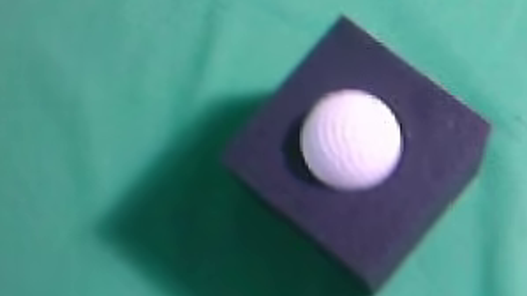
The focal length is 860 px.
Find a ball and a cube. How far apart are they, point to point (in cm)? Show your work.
Ball: at (351, 138), depth ≈ 34.3 cm
Cube: at (425, 175), depth ≈ 35.2 cm
Gap across the image ≈ 3.4 cm
Depth gap = 35.2 - 34.3 = 0.9 cm
Distance = √(gap across the image² + depth gap²) = √(3.4² + 0.9²) = 3.5 cm
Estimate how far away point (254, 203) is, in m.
0.44
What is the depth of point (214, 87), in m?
0.46
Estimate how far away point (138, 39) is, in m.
0.47
